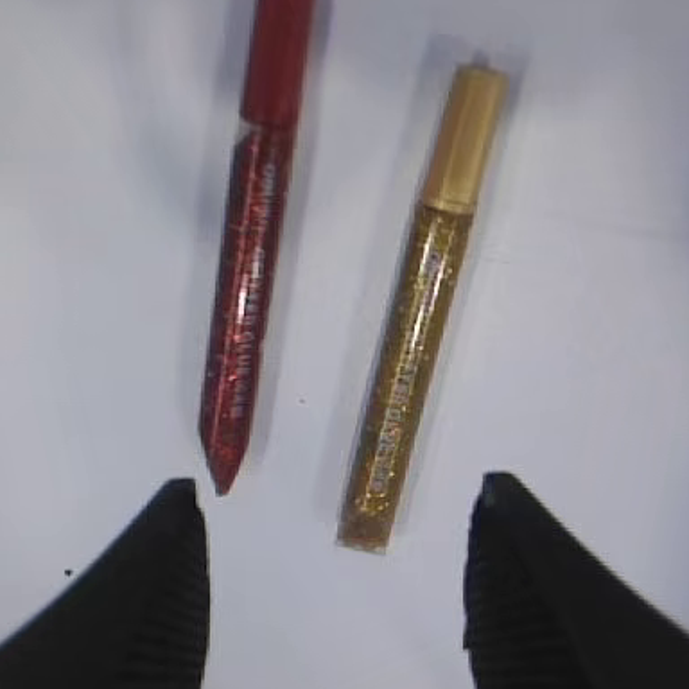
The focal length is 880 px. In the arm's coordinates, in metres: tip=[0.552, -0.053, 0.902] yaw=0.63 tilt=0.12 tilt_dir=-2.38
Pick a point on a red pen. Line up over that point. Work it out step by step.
Red pen: pixel (250, 338)
Spot straight below the gripper: (377, 233)
Gap right in the image ≈ -0.030 m
Gap up in the image ≈ -0.024 m
Image right, in the arm's axes = (cos(yaw), sin(yaw)) = (cos(0.63), sin(0.63)) = (0.808, 0.589)
Image up, in the arm's axes = (-sin(yaw), cos(yaw)) = (-0.589, 0.808)
Move = gap right × image right + gap up × image up = -0.030 × (0.808, 0.589) + (-0.024) × (-0.589, 0.808) = (-0.010, -0.037) m
New position = tip + move = (0.552, -0.053) + (-0.010, -0.037) = (0.542, -0.090) m
Distance to move = √((-0.010)² + (-0.037)²) = 0.038 m
Lined up before the move (within 0.02 m)? 0.038 ≥ 0.02, so no
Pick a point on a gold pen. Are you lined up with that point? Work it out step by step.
Gold pen: pixel (422, 313)
Spot straight below the gripper: (377, 233)
Gap right in the image ≈ 0.013 m
Gap up in the image ≈ -0.014 m
Image right, in the arm's axes = (cos(yaw), sin(yaw)) = (cos(0.63), sin(0.63)) = (0.808, 0.589)
Image up, in the arm's axes = (-sin(yaw), cos(yaw)) = (-0.589, 0.808)
Move = gap right × image right + gap up × image up = 0.013 × (0.808, 0.589) + (-0.014) × (-0.589, 0.808) = (0.019, -0.004) m
New position = tip + move = (0.552, -0.053) + (0.019, -0.004) = (0.571, -0.057) m
Distance to move = √(0.019² + (-0.004)²) = 0.019 m
Lined up (within 0.02 m)? 0.019 < 0.02, so yes
